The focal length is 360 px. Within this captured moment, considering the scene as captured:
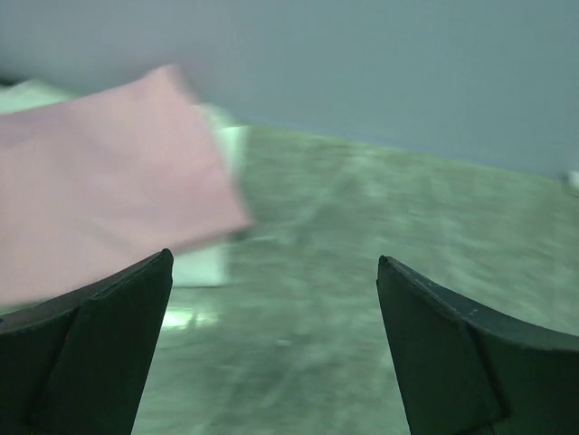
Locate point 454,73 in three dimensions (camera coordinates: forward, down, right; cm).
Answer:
(37.3, -15.5, 17.7)

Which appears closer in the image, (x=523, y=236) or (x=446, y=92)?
(x=446, y=92)

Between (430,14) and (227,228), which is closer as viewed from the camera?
(430,14)

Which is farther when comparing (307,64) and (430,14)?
(307,64)

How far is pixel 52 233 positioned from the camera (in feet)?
1.156

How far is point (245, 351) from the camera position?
386 mm

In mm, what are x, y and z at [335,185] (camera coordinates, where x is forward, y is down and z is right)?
(474, -46, 63)

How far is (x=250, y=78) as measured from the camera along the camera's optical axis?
396 millimetres

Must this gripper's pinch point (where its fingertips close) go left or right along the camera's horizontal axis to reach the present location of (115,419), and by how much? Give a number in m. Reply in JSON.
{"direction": "left", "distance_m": 0.044}

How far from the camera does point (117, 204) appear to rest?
0.373 m

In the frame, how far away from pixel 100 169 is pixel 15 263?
121mm

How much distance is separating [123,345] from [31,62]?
16.47 inches

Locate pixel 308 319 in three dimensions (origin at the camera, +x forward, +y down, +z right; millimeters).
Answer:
(412, 116, 23)

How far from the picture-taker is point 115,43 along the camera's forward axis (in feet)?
1.164

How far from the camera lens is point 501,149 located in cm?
50.4

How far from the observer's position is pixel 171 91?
40.5 centimetres

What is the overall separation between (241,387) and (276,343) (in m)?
0.058

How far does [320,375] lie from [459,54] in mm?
367

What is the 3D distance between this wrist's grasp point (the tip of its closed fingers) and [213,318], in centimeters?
26.7

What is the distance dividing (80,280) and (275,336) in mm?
210

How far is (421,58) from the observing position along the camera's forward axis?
0.357 metres

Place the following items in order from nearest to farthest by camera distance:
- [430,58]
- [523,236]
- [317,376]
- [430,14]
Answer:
[430,14] < [430,58] < [317,376] < [523,236]

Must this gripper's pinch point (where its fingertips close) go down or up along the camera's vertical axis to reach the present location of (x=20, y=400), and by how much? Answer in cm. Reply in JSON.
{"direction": "down", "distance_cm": 1.7}

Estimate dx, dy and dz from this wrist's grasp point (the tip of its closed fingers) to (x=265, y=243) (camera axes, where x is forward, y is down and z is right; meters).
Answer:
(0.279, 0.011, -0.021)

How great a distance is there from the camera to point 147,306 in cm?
12.2

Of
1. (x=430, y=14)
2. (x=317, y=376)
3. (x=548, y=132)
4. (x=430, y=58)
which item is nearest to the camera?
(x=430, y=14)

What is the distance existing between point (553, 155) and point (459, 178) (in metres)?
0.136
